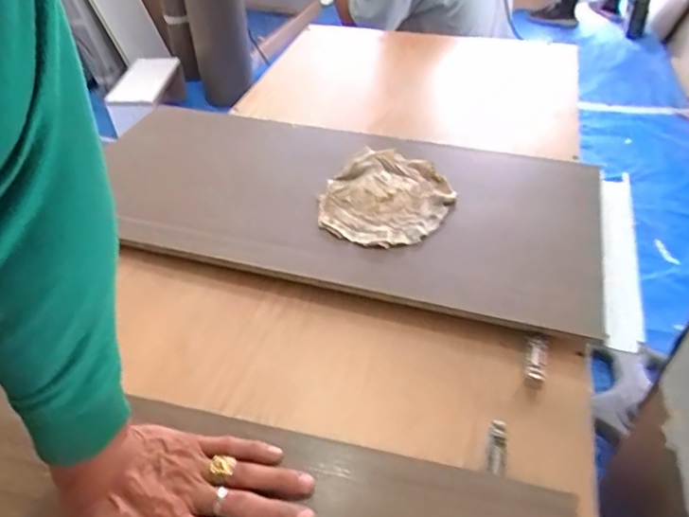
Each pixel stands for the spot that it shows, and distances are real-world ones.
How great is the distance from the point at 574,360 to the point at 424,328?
15.9 centimetres

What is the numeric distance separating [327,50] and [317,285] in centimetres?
100.7

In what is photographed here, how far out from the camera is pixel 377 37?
1280 millimetres

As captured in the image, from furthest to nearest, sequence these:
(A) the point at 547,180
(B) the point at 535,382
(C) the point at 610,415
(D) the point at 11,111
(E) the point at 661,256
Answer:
(E) the point at 661,256 → (C) the point at 610,415 → (A) the point at 547,180 → (B) the point at 535,382 → (D) the point at 11,111

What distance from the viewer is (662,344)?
1.389 m

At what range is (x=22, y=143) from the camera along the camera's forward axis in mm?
265

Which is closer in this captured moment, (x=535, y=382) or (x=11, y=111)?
(x=11, y=111)

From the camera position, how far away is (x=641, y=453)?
52.2cm

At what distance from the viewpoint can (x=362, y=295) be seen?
63.0 centimetres

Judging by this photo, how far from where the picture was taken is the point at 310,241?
0.696 metres

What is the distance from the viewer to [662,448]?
1.605 feet

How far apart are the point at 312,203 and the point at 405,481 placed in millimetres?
394

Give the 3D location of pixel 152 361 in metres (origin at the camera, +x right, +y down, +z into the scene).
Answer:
(-0.224, 0.120, 0.645)

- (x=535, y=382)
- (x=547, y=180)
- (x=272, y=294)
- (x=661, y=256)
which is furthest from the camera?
(x=661, y=256)

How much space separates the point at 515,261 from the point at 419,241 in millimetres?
117

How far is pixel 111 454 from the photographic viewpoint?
439 millimetres

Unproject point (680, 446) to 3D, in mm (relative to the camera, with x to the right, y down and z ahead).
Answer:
(283, 158, 463)

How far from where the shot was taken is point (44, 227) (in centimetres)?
29.8

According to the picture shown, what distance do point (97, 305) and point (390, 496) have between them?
0.271 m

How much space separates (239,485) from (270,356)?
0.209 m

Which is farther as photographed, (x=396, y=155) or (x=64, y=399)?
(x=396, y=155)

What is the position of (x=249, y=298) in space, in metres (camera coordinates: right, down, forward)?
(-0.114, 0.048, 0.660)

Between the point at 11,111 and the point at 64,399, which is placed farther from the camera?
the point at 64,399
